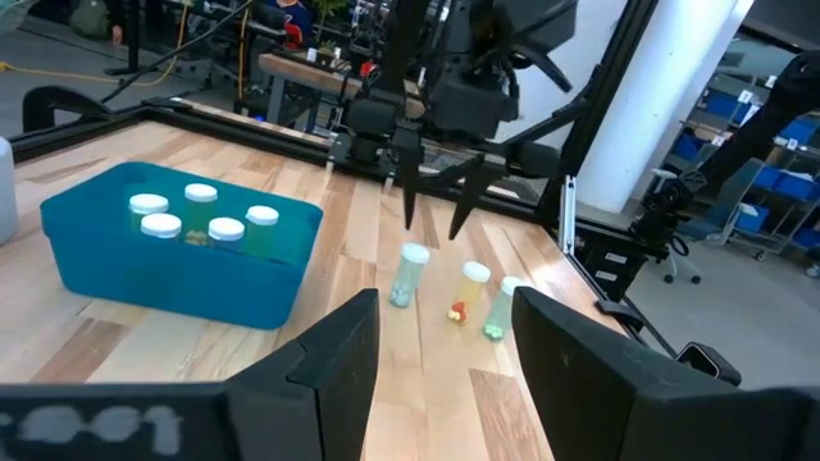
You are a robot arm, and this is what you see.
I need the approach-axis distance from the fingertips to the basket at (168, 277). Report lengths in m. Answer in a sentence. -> Measured along the approach axis, the fingertips are short of the basket at (168, 277) by 0.179 m.
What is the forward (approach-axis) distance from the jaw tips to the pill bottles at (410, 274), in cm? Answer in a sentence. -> Along the tool axis, the pill bottles at (410, 274) sits beyond the tool tip by 27.3 cm.
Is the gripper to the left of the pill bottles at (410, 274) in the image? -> no
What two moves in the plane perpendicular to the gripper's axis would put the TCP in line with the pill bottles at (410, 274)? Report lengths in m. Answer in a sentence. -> Aligning the claw with the pill bottles at (410, 274) in the end effector's frame takes 0.014 m left and 0.121 m down.
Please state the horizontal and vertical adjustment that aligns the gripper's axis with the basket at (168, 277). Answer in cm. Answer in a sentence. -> Aligning the claw with the basket at (168, 277) in the gripper frame takes 19.2 cm left and 7.9 cm down.
